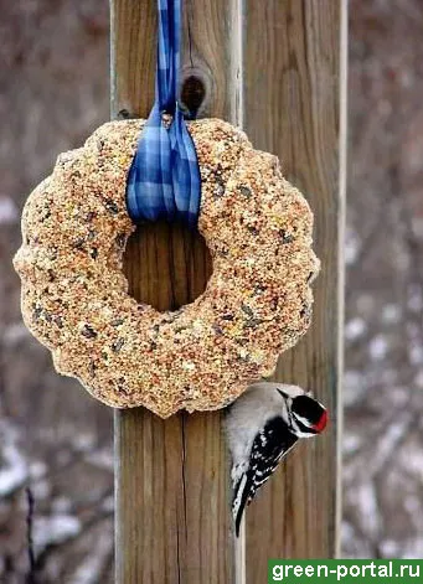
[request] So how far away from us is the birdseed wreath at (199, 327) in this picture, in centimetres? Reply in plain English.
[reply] 131 centimeters.
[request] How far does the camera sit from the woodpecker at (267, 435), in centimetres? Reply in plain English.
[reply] Somewhere near 143 centimeters.
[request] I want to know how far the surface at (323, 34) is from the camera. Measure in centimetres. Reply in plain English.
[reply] Looks like 167 centimeters.
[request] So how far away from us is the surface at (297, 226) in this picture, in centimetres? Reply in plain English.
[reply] About 132 centimeters.
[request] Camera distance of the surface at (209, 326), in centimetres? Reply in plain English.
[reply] It's about 131 centimeters away.
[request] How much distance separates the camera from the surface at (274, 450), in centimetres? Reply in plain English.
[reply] Estimated at 145 centimeters.
